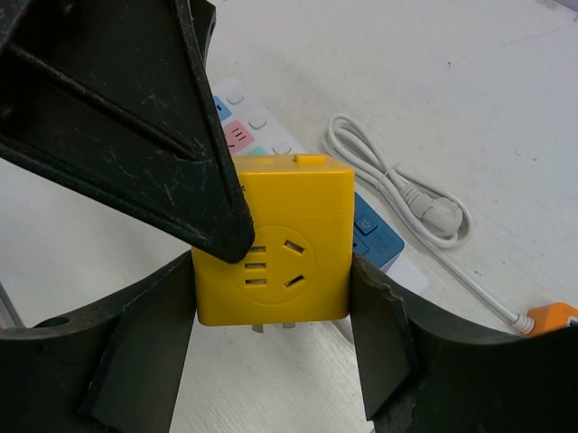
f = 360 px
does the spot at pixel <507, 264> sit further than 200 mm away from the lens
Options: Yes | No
Yes
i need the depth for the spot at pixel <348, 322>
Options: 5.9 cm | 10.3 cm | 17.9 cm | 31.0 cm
31.0 cm
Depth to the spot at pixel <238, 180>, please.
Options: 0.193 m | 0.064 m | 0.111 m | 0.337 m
0.111 m
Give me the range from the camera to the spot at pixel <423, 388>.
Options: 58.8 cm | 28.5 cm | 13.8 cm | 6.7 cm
6.7 cm
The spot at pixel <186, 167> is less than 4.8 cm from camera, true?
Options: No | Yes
No
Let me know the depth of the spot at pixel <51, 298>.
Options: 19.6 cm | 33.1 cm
33.1 cm
